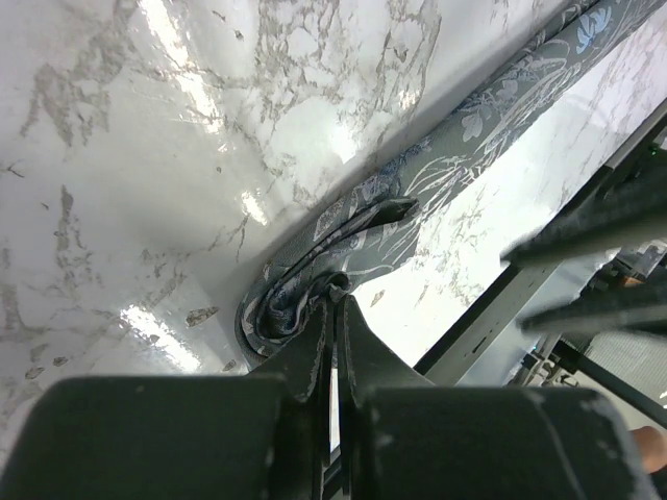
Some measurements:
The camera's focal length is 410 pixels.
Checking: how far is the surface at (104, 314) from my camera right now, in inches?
4.0

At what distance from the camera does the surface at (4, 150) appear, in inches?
2.8

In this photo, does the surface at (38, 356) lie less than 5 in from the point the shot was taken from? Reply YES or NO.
YES.

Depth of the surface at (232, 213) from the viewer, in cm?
11.4

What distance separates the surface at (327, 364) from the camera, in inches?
3.5

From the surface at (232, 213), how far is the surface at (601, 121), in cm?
34.5

